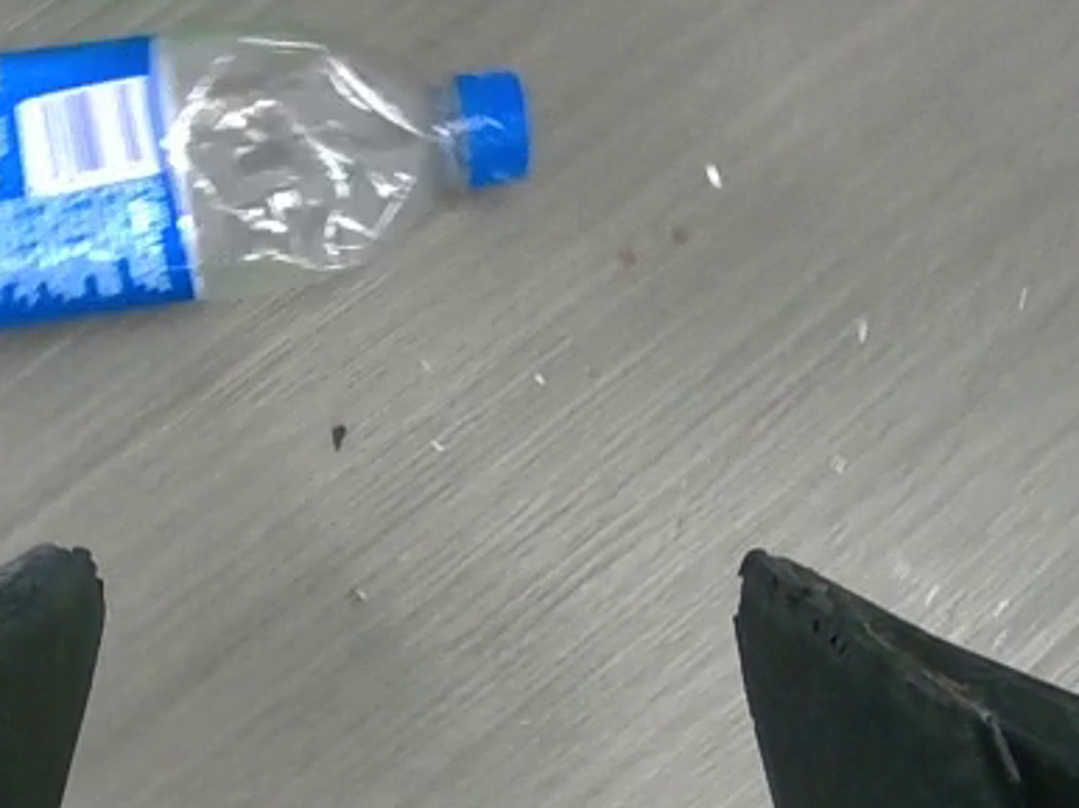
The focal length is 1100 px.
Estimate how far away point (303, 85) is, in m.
0.29
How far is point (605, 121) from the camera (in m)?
0.32
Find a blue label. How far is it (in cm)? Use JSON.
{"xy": [20, 197], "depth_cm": 27.3}
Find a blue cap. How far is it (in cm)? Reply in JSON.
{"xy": [490, 99], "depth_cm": 29.0}
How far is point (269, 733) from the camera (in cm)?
29.3
